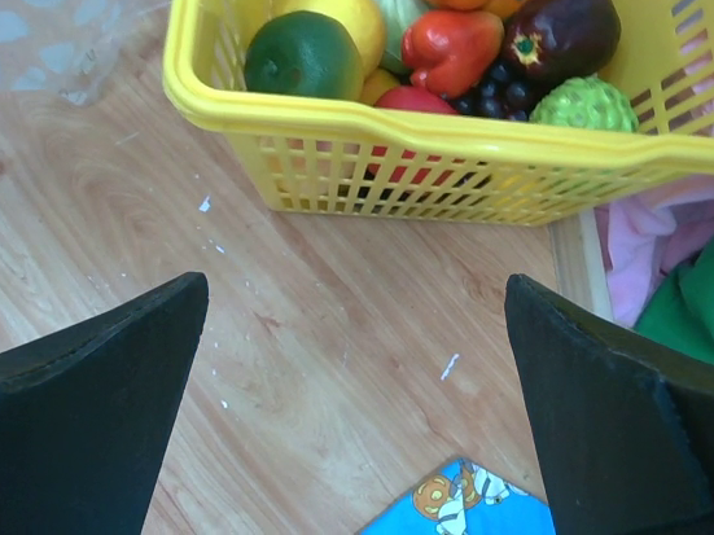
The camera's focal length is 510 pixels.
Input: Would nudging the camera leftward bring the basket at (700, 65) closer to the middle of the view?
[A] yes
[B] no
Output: [B]
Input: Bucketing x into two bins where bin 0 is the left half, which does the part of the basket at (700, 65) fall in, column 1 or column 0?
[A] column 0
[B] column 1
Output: [B]
